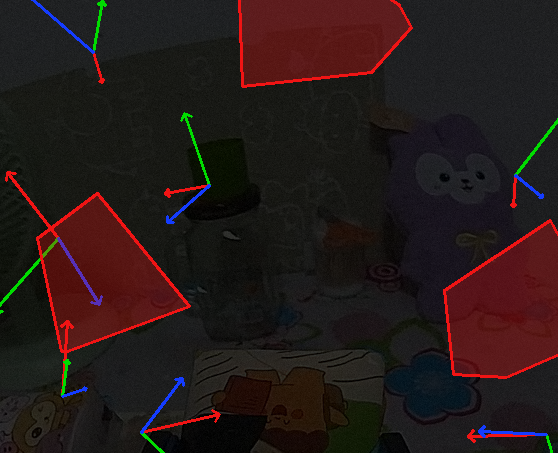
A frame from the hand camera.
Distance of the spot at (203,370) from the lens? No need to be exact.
Maybe 0.12 meters.
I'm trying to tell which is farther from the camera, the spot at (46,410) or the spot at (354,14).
It would be the spot at (354,14).
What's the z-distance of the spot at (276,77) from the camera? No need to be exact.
That's 0.53 meters.
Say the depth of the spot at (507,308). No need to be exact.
Close to 0.45 meters.
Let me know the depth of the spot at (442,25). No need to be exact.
Approximately 0.51 meters.
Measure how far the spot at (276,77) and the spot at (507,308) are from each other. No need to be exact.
Looks like 0.34 meters.
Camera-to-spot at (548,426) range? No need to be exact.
The camera is 0.31 meters from the spot at (548,426).
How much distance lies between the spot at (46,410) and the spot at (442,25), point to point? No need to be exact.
The distance is about 0.54 meters.
